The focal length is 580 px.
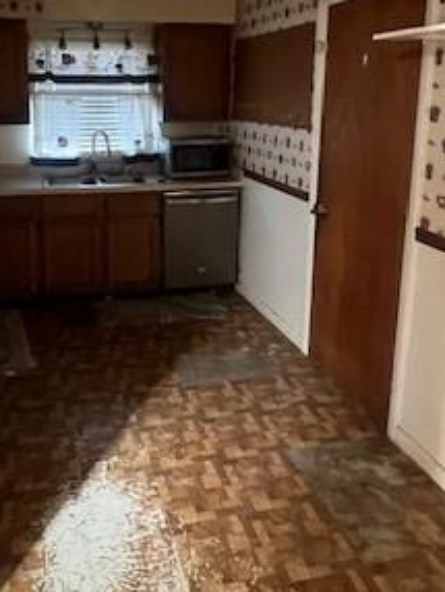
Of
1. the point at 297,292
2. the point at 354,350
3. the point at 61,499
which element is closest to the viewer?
the point at 61,499

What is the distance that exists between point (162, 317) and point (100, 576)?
2034 mm

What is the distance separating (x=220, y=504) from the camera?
2.29 meters

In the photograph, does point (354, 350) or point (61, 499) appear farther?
point (354, 350)

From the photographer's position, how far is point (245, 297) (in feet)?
13.8

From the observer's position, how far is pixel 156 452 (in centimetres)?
254

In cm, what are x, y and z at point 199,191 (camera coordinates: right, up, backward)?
(-17, 75, -400)

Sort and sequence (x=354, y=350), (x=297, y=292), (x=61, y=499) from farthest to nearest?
(x=297, y=292), (x=354, y=350), (x=61, y=499)

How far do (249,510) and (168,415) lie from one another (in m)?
0.67

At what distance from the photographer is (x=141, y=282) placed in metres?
4.08

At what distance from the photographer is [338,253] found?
301 cm

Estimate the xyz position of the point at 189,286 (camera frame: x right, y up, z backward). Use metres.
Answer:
(-0.26, 0.10, -4.24)

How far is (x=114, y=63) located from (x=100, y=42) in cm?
18

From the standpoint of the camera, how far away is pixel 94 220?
383cm

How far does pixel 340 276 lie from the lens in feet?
9.88

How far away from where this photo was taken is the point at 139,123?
4263 millimetres

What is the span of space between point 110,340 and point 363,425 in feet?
4.87

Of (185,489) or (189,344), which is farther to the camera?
(189,344)

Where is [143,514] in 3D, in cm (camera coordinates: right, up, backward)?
(-30, -75, -220)

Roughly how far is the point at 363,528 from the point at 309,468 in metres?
0.33

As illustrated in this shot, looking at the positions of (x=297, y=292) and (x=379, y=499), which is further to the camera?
(x=297, y=292)

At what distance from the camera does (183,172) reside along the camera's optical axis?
4112 mm

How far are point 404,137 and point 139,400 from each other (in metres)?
1.71
